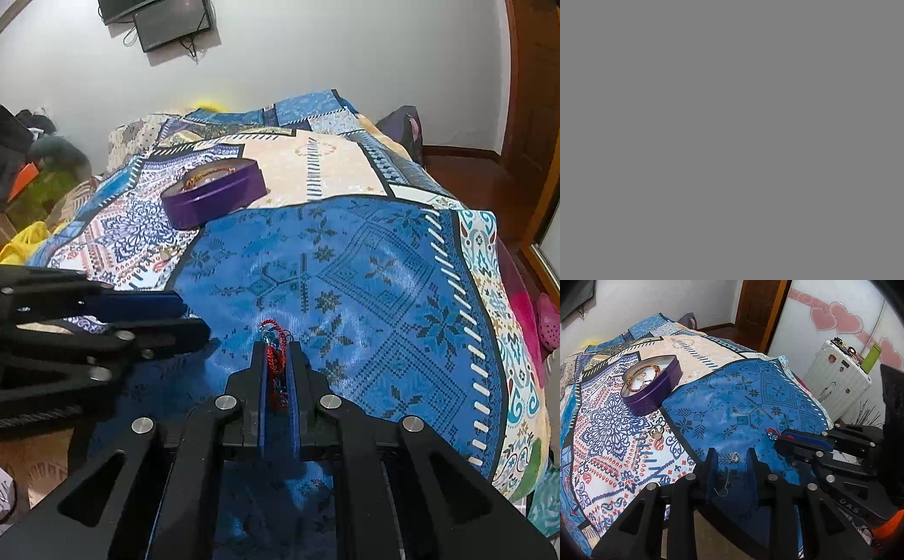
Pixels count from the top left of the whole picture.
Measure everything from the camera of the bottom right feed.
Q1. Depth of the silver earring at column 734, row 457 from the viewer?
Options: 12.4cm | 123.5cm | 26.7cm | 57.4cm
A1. 12.4cm

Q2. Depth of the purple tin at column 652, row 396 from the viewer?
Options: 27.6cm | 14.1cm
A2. 14.1cm

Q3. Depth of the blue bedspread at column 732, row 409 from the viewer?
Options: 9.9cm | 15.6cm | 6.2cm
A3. 15.6cm

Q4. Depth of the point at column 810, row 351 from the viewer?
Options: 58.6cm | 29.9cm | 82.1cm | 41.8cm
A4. 82.1cm

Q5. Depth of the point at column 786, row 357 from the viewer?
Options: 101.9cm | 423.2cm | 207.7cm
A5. 101.9cm

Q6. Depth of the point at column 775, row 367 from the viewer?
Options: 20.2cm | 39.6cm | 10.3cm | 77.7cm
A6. 20.2cm

